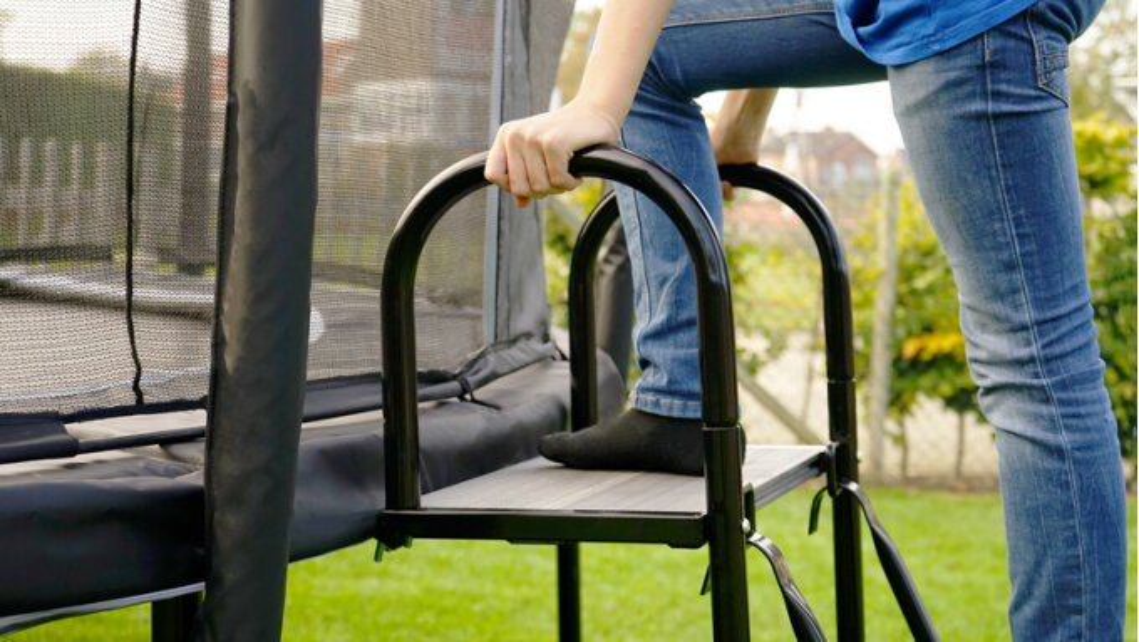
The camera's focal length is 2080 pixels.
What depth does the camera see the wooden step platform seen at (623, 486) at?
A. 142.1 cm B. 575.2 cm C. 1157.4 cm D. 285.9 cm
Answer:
D
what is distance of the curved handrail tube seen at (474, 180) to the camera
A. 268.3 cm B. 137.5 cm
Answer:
A
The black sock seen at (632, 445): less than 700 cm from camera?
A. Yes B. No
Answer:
A
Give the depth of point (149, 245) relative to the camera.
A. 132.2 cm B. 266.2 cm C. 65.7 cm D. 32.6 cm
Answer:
B
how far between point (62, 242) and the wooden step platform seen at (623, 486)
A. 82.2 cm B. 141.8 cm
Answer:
A
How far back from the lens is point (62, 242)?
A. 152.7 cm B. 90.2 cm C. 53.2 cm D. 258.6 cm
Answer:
D
